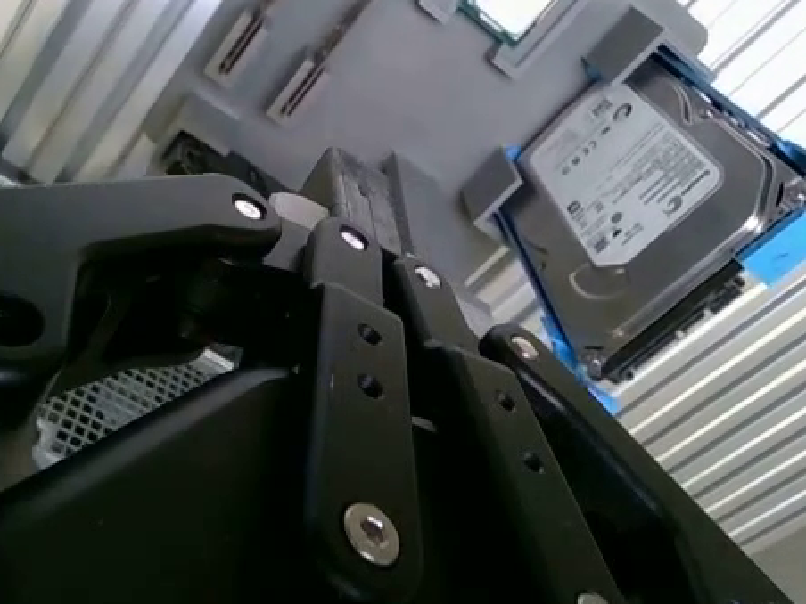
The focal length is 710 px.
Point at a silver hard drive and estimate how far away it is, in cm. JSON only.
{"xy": [651, 189], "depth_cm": 28.0}
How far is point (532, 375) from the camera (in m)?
0.111
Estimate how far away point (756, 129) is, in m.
0.254
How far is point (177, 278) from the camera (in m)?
0.104
